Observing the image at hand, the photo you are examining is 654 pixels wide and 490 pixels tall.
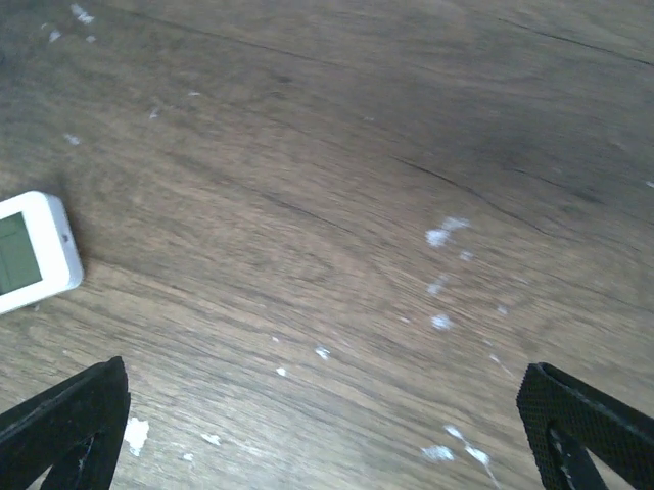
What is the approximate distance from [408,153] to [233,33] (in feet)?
0.381

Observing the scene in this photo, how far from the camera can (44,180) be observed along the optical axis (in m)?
0.221

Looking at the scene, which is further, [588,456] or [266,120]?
[266,120]

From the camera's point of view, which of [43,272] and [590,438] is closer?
[590,438]

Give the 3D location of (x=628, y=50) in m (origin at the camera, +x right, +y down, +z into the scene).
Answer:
(0.155, -0.100, 0.202)

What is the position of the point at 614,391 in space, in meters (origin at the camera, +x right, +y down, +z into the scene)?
(0.145, 0.073, 0.197)

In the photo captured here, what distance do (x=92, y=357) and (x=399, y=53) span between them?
0.233 meters

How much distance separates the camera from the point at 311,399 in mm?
208

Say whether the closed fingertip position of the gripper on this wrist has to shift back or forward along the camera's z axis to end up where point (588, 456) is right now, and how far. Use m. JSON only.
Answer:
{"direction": "back", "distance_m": 0.030}

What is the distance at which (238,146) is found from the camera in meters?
0.214

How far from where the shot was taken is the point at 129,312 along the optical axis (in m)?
0.216

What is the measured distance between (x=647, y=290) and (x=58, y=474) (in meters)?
0.247

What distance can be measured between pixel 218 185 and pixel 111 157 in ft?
0.206

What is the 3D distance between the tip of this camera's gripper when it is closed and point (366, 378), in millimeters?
118

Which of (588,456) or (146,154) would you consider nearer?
(588,456)

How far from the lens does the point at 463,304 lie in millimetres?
204

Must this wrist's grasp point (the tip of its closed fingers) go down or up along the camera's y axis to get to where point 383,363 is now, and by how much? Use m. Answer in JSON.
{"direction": "down", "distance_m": 0.027}

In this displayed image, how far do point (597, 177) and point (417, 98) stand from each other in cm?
10.0

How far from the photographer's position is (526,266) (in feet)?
0.663

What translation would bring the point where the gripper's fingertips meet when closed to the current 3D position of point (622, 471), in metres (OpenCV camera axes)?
(0.042, -0.001, -0.037)

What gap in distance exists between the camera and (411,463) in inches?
7.99

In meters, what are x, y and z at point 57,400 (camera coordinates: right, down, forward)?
(-0.050, 0.029, 0.073)

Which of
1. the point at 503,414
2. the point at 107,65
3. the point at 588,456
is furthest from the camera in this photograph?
the point at 107,65

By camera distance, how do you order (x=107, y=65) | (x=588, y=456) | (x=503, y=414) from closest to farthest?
1. (x=588, y=456)
2. (x=503, y=414)
3. (x=107, y=65)

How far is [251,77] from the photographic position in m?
0.215

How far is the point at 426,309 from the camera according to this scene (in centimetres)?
20.5

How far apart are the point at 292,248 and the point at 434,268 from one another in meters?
0.074
